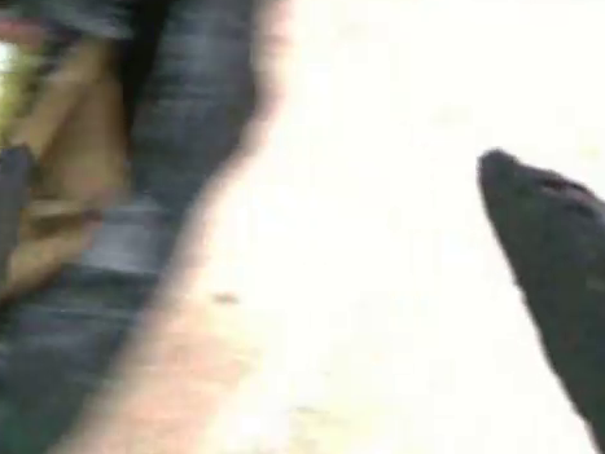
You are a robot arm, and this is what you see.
The surface at (x=184, y=406) lies at a distance from the surface at (x=460, y=286) of about 25 centimetres.
Of the surface at (x=365, y=151) and the surface at (x=218, y=225), the one with the larger depth is the surface at (x=365, y=151).
The surface at (x=384, y=26) is at a depth of 84 centimetres.
The surface at (x=389, y=336) is at a depth of 52 centimetres.
Depth comparison of the surface at (x=460, y=286) and the surface at (x=184, y=406): the farther is the surface at (x=460, y=286).
The estimated depth of the surface at (x=368, y=374) from the camera is 50 centimetres.
Taking depth into account, the surface at (x=384, y=26) and the surface at (x=368, y=374) are 44 centimetres apart.
